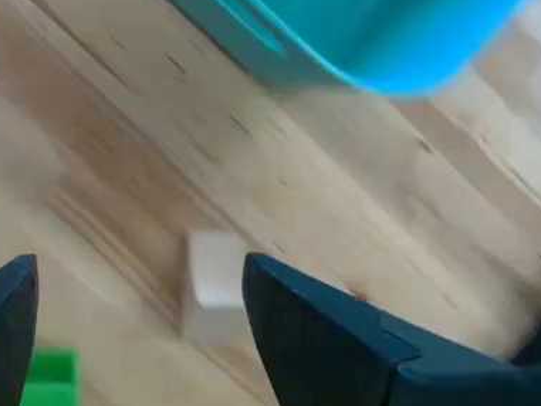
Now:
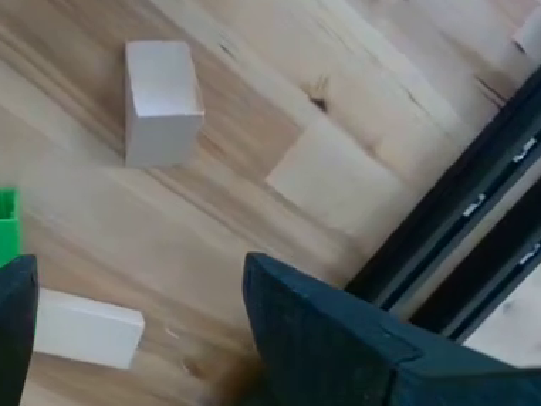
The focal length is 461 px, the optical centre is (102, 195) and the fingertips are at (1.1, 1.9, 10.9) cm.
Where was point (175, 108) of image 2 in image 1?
[230, 298]
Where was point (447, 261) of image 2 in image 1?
out of view
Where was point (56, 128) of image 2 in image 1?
[119, 299]
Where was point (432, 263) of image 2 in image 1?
out of view
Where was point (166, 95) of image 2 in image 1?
[220, 283]
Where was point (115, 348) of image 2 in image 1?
out of view
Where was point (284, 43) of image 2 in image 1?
[330, 244]
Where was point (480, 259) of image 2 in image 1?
out of view
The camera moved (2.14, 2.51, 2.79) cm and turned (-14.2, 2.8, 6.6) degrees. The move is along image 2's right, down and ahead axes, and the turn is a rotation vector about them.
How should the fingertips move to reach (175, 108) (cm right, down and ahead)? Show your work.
Match in image 1: (230, 298)
Lens distortion: small
With the camera's turn undone = (230, 298) rotated by (14.2, -2.8, -6.6) degrees = (208, 168)
Disparity in y = 168 - 108 = 60 px
Pixels from centre = 168 - 195 = -27 px
Depth = (focal length * move down - pixels from centre * move ahead) / disparity = (461 * 2.51 - (-27) * 2.79) / 60 = (1157.11 - (-75.33)) / 60 = 1232.44 / 60 = 20.5 cm
Right of the camera = (x - centre x) * depth / focal length = (175 - 102) * 20.5 / 461 = 3.2 cm
Down from the camera = (y - centre y) * depth / focal length = (108 - 195) * 20.5 / 461 = -3.9 cm
Offset = (right, down, depth) - fingertips = (3.2, -3.9, 20.5) - (1.1, 1.9, 10.9) = (2.1, -5.8, 9.6) cm
Is that point where the fingertips would close? no
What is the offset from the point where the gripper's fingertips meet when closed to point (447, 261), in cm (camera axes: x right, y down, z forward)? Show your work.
Match in image 1: out of view, so can't triangulate
Estimated depth ~ 26.7 cm
Right of the camera ~ 20.3 cm
Down from the camera ~ 3.9 cm
Offset = (right, down, depth) - fingertips = (20.3, 3.9, 26.7) - (1.1, 1.9, 10.9) = (19.2, 2.0, 15.8) cm
Is that point where the fingertips would close? no
